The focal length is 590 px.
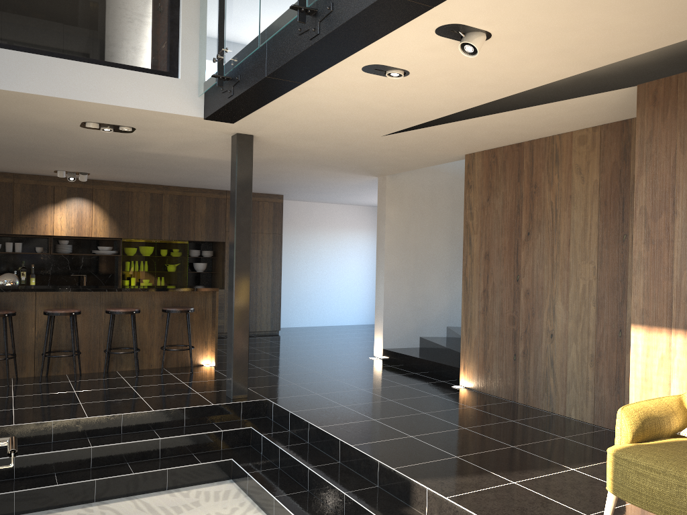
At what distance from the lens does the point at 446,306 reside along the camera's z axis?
8.99 metres

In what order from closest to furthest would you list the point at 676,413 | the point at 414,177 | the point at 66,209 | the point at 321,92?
the point at 676,413 < the point at 321,92 < the point at 414,177 < the point at 66,209

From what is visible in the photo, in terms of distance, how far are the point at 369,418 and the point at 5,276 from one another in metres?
4.42

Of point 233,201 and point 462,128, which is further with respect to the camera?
point 233,201

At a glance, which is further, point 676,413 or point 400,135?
point 400,135

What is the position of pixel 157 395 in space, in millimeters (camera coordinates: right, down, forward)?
(-1909, 1335, 6123)

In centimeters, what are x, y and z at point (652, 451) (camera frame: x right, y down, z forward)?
(152, 92, 293)

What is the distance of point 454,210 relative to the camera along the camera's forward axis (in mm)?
8971

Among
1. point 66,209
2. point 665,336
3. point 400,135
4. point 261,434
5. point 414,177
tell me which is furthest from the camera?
point 66,209

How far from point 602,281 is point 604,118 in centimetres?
142

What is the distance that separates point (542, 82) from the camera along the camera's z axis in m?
4.15

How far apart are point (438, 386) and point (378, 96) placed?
3628 mm

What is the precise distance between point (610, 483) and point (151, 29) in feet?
77.0

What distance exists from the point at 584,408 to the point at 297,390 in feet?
9.50

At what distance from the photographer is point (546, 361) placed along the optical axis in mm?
5822

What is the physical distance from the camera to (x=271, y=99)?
467 cm

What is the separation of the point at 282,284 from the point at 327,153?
19.2ft

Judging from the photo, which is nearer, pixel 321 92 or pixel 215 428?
pixel 321 92

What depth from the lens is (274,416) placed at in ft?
19.3

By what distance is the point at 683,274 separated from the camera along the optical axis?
3.83 m

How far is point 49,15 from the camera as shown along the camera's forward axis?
24995mm

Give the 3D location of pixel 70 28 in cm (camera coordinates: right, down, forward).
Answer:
(-1159, -1006, 2521)

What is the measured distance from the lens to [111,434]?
5.32m
